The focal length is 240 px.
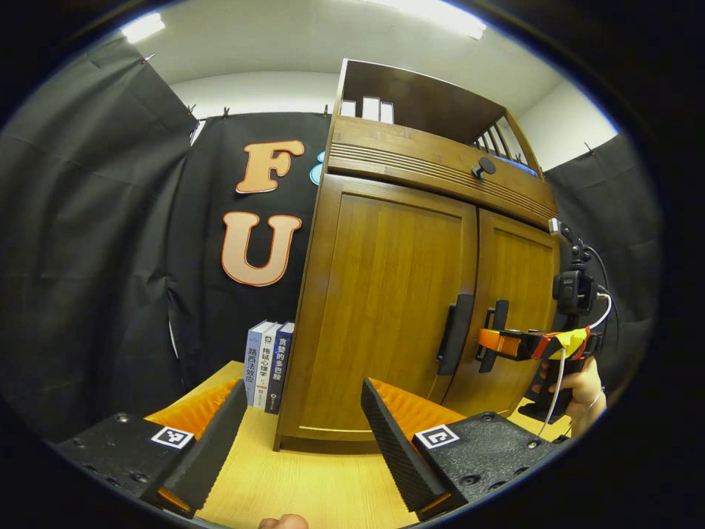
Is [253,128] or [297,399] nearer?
[297,399]

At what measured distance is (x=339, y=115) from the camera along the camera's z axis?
34.9cm

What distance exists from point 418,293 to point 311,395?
0.232 metres

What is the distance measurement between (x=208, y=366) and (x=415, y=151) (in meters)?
1.121

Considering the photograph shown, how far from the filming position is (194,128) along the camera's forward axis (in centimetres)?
79.2

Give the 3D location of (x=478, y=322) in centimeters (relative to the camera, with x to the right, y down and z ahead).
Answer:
(21.3, 10.4, 33.9)

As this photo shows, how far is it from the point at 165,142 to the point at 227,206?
453mm

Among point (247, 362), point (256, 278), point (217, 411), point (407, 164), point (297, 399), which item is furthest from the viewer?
point (256, 278)

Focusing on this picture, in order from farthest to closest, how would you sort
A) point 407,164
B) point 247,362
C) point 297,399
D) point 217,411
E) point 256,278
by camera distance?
point 256,278, point 247,362, point 407,164, point 297,399, point 217,411

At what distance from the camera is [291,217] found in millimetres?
841

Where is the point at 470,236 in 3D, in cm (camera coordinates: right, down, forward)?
(19.7, -5.2, 35.3)

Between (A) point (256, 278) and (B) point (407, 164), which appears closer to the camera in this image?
(B) point (407, 164)

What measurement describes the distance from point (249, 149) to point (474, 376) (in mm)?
1146

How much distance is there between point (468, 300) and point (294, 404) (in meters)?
0.312

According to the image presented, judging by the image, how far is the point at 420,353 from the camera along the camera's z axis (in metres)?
0.324

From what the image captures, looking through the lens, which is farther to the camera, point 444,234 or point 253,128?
point 253,128

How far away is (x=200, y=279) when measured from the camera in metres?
0.800

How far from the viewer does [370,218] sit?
13.09 inches

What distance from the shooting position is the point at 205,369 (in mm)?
788

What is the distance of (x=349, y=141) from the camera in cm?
34.1

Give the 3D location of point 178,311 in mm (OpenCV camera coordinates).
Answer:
(-689, 221, 739)

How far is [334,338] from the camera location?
31.0 centimetres

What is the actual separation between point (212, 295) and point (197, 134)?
0.929 meters
